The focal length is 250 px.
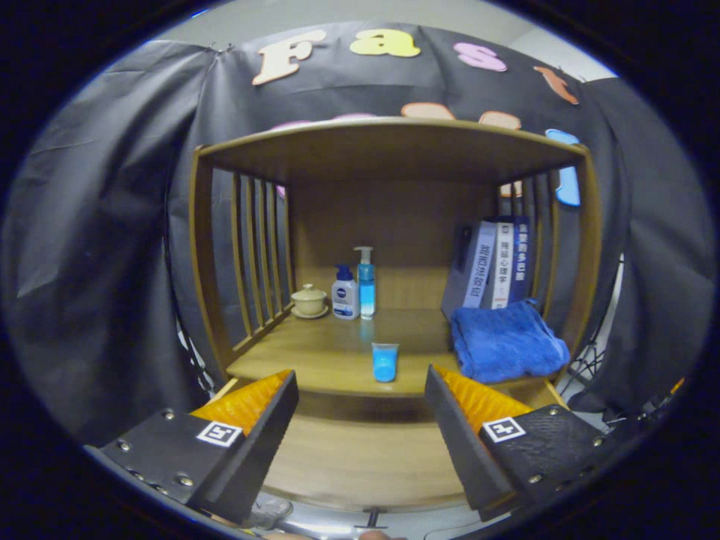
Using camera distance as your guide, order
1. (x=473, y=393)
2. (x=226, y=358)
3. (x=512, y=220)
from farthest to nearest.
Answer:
1. (x=512, y=220)
2. (x=226, y=358)
3. (x=473, y=393)

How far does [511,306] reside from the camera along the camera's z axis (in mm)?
410

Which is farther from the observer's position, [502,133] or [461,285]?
[461,285]

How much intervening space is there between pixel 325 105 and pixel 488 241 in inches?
23.74

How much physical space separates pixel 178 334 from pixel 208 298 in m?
0.500

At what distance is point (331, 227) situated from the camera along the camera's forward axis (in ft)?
2.082

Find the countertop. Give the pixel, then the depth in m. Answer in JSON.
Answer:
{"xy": [319, 352], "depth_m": 0.415}

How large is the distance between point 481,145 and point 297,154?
0.285 m

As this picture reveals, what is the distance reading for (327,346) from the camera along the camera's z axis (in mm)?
434

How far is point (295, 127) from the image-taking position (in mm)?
254

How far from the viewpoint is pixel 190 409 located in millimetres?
550

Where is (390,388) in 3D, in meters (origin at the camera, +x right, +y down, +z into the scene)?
(0.042, 0.187, 0.300)

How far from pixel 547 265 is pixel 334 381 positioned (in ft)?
1.379

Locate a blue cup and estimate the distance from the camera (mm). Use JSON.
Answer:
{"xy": [384, 363], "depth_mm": 321}

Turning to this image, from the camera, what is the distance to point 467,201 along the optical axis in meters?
0.576

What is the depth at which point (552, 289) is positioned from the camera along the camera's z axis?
32.8 centimetres

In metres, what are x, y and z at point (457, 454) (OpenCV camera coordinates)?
(0.040, 0.087, 0.067)

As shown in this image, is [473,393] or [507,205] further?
[507,205]

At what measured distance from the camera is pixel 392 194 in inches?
23.57

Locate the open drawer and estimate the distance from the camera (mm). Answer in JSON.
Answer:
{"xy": [365, 457], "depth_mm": 268}
